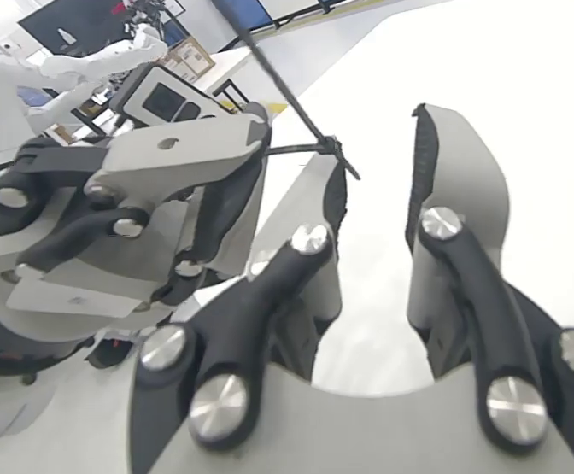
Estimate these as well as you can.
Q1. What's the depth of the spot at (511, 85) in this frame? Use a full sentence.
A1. The spot at (511, 85) is at a depth of 30.5 cm.

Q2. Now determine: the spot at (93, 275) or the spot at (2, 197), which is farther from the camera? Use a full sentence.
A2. Between the spot at (93, 275) and the spot at (2, 197), the one lying at greater depth is the spot at (93, 275).

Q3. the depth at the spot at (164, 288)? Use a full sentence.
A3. Seen from the camera, the spot at (164, 288) lies at a depth of 17.9 cm.

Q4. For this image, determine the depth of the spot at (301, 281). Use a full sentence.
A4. In camera coordinates, the spot at (301, 281) has a depth of 8.4 cm.

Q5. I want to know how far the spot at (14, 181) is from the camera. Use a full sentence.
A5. In camera coordinates, the spot at (14, 181) has a depth of 14.3 cm.

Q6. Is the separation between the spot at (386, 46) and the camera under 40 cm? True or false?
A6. False

